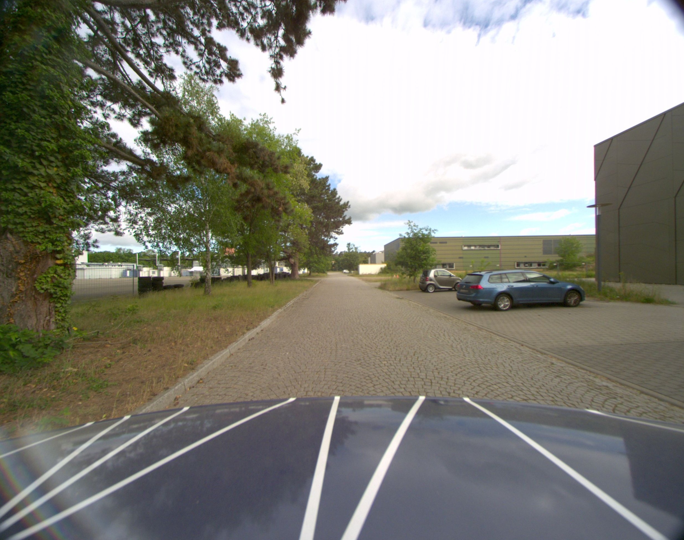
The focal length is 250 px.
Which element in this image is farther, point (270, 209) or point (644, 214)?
point (644, 214)

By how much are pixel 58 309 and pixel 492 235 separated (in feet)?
277

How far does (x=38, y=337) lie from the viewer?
3.42m

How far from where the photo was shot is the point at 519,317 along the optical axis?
8454 millimetres

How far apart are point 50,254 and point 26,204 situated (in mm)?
687

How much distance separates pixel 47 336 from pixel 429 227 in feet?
65.8

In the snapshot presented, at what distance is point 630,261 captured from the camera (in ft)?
53.6

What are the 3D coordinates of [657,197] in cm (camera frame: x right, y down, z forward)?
(1851, -423, 1504)

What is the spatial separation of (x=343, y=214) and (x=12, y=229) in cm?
2363

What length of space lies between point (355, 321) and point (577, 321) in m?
6.66

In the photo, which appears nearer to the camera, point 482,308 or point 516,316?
point 516,316

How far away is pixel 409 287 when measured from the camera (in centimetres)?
1890

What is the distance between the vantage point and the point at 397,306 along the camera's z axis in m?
11.3

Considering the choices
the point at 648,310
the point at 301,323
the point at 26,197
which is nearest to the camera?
the point at 26,197

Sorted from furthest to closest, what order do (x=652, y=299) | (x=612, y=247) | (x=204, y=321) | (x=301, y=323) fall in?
1. (x=612, y=247)
2. (x=652, y=299)
3. (x=301, y=323)
4. (x=204, y=321)

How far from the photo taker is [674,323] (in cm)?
686

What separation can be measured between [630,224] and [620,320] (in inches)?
564

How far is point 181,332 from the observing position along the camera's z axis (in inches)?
228

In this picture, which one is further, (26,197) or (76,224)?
(76,224)

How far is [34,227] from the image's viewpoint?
10.9 feet

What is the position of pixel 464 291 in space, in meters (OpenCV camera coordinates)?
(4.80, 0.82, 9.88)

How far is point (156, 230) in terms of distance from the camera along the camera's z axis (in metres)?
10.8

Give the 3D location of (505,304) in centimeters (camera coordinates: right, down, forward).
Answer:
(591, 126, 913)
